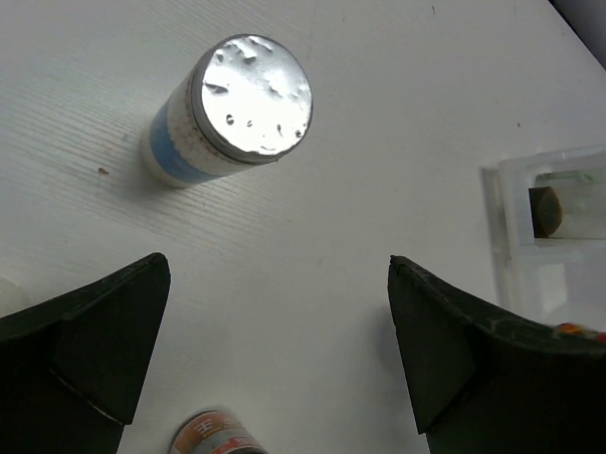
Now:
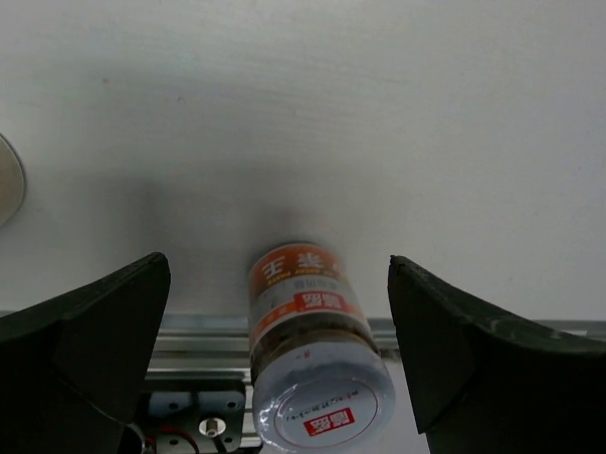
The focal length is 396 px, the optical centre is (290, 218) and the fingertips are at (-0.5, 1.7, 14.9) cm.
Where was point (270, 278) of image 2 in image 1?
[204, 432]
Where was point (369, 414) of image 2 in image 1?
out of view
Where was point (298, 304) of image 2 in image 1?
[232, 444]
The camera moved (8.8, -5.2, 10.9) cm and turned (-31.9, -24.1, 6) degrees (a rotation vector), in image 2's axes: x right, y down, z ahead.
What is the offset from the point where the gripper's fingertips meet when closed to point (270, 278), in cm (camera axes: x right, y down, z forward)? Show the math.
Match in image 1: (204, 432)
Lens distortion: small
With the camera's turn undone = (204, 432) rotated by (31.9, 24.1, -6) degrees = (387, 190)
Disparity in x = 387 - 270 = 117 px
Pixels from centre = 387 - 290 = 97 px
Depth = (focal length × move right - pixels from centre × move ahead) / disparity = (396 × 8.8 - 97 × 10.9) / 117 = (3484.8 - 1057.3) / 117 = 2427.5 / 117 = 20.7 cm
Right of the camera = (x - centre x) × depth / focal length = (270 - 290) × 20.7 / 396 = -1.0 cm
Down from the camera = (y - centre y) × depth / focal length = (278 - 218) × 20.7 / 396 = 3.1 cm
Offset = (right, down, depth) - fingertips = (-1.0, 3.1, 20.7) - (-0.5, 1.7, 14.9) = (-0.5, 1.4, 5.8) cm
Between the fingers? no
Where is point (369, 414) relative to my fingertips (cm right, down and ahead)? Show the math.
Match in image 1: out of view, so can't triangulate
Depth by eye ≈ 16.8 cm
Right of the camera = (x - centre x) × depth / focal length = (369 - 290) × 16.8 / 396 = 3.4 cm
Down from the camera = (y - centre y) × depth / focal length = (414 - 218) × 16.8 / 396 = 8.3 cm
Offset = (right, down, depth) - fingertips = (3.4, 8.3, 16.8) - (-0.5, 1.7, 14.9) = (3.9, 6.6, 1.9) cm
Between the fingers? no
